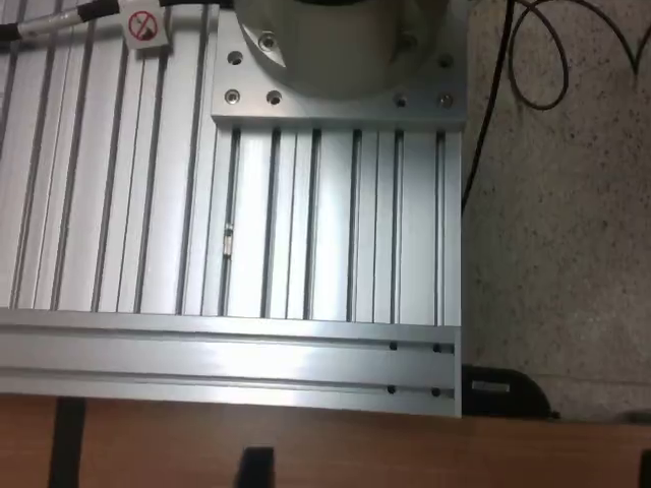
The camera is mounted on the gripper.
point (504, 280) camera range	120.7 centimetres
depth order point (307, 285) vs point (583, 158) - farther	point (583, 158)
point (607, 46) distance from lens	129.8 centimetres
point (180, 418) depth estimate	47.9 centimetres
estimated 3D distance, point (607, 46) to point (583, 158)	25.2 centimetres
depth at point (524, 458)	45.7 centimetres
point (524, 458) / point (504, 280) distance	78.2 centimetres
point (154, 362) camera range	43.1 centimetres
